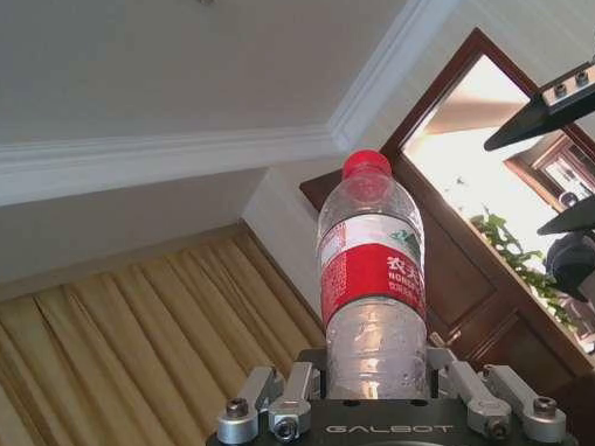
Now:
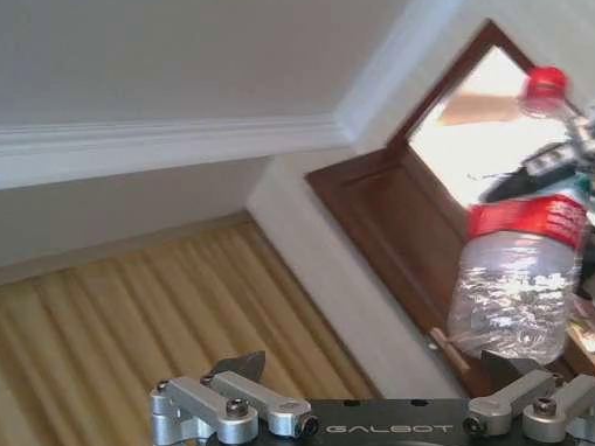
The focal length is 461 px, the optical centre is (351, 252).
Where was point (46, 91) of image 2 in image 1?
[44, 109]
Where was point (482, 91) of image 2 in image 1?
[472, 98]
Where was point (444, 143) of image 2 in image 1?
[436, 151]
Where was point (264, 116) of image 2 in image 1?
[259, 128]
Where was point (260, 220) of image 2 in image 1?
[257, 230]
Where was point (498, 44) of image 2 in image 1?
[487, 53]
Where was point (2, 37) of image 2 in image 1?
[2, 58]
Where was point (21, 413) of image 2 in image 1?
[24, 430]
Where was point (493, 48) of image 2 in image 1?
[482, 57]
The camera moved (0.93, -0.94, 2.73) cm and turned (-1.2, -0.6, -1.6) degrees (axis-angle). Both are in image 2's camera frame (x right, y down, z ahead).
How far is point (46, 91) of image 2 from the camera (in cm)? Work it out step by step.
Match in image 1: (44, 109)
Lens distortion: small
Without the rotation = (44, 109) rotated by (1.2, 0.6, 1.6) degrees = (53, 91)
Parallax in x = 53 − 46 = 7 px, too small to triangulate
Depth ≈ 167.6 cm
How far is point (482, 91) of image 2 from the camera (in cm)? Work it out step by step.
Match in image 1: (472, 98)
Lens distortion: small
Without the rotation = (472, 98) rotated by (1.2, 0.6, 1.6) degrees = (483, 90)
Parallax in x = 483 − 482 = 1 px, too small to triangulate
Depth ≈ 259.7 cm
